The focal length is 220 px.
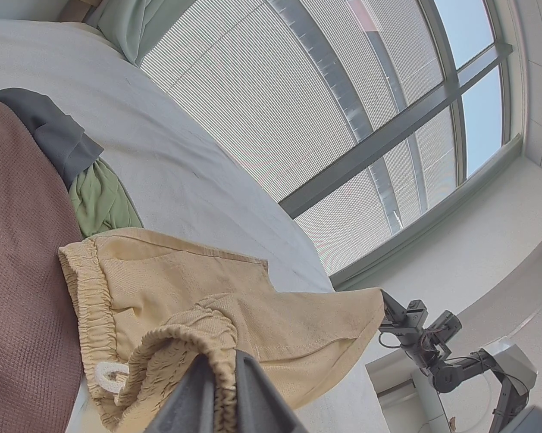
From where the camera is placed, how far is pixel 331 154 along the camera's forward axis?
151.9cm

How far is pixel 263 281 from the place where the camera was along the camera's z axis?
0.506m

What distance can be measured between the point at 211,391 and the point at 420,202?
2246 millimetres

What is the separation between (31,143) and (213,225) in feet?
1.188

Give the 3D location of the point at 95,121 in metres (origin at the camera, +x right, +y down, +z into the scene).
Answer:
(-0.289, -0.174, 0.295)

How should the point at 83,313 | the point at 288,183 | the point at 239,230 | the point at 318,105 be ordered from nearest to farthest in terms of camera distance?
the point at 83,313 < the point at 239,230 < the point at 318,105 < the point at 288,183

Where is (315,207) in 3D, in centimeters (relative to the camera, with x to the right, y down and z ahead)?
(32.2, -6.4, 164.1)

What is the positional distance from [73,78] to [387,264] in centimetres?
240.4

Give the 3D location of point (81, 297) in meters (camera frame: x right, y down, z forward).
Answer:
(-0.141, 0.061, 0.122)

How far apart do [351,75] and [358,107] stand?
0.697ft

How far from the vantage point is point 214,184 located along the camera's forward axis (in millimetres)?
637

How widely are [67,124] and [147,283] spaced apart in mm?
204

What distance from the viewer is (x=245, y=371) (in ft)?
0.218

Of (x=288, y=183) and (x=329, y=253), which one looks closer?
(x=288, y=183)

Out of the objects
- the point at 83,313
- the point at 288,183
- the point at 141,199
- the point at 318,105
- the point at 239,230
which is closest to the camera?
the point at 83,313

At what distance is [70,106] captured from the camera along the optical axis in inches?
10.03

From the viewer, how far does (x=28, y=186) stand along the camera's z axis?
0.116 meters

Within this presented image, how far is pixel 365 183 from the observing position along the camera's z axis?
161.1cm

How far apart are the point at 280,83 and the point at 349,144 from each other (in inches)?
25.16

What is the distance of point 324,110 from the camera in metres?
1.314

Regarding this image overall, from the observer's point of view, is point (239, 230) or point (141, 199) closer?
point (141, 199)

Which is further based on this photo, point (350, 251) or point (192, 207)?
point (350, 251)

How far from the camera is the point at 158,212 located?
321 millimetres
